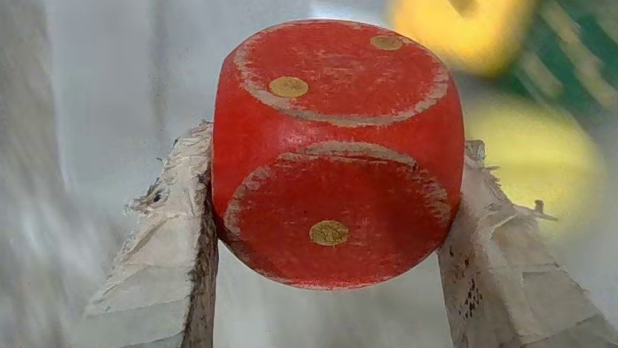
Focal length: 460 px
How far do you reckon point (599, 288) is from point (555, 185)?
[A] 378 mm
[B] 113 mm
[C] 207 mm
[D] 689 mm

[B]

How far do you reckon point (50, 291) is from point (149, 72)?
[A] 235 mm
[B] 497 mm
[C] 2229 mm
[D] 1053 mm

[A]

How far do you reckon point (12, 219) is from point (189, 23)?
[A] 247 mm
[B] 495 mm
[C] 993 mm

[A]

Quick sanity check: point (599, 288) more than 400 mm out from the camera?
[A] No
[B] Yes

[A]

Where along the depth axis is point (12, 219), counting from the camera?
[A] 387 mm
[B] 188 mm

[A]

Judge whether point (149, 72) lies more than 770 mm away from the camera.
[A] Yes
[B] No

[B]

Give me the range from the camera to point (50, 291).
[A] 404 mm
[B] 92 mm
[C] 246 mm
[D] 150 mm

[A]

